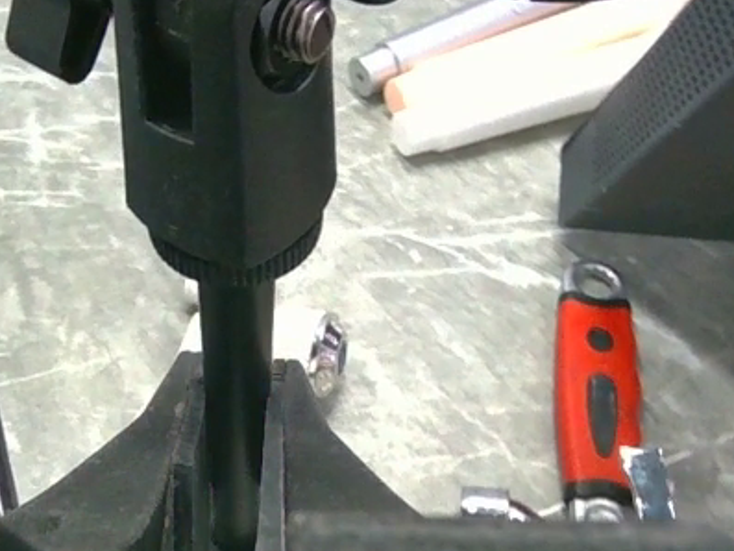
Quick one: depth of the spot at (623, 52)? 49.9 cm
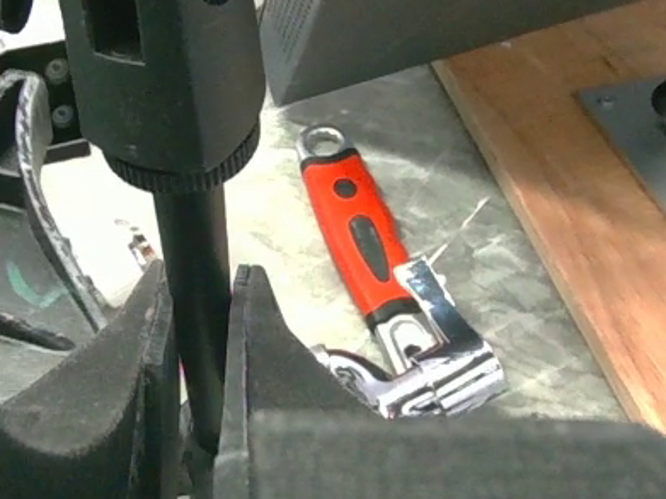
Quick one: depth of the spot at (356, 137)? 43.5 cm
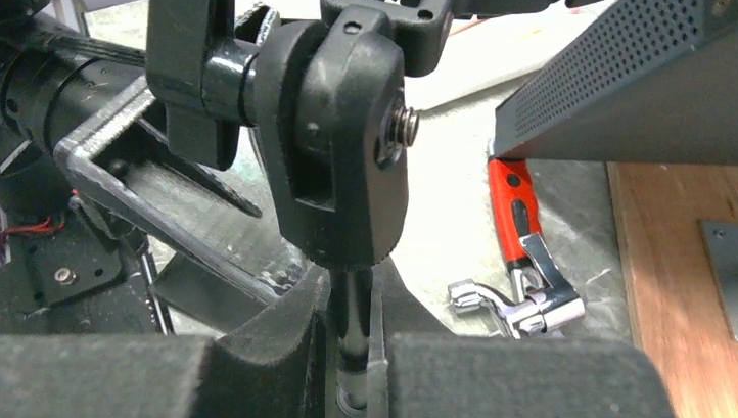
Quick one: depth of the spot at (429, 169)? 39.4 cm
